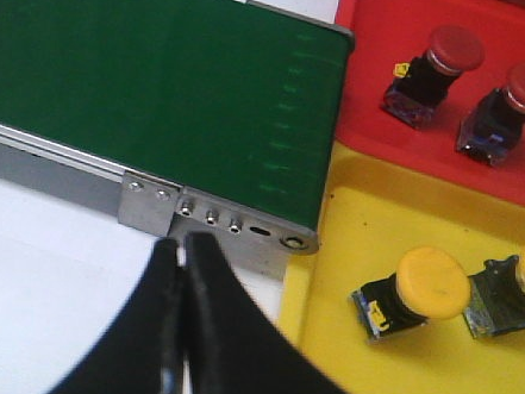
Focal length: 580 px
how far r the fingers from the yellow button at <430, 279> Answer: Approximately 225 mm
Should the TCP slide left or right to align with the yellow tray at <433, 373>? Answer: Right
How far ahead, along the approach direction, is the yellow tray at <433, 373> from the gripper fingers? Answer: Approximately 177 mm
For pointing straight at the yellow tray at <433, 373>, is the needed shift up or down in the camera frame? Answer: Down
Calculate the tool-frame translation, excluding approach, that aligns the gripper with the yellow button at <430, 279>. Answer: 122 mm to the right, 108 mm down
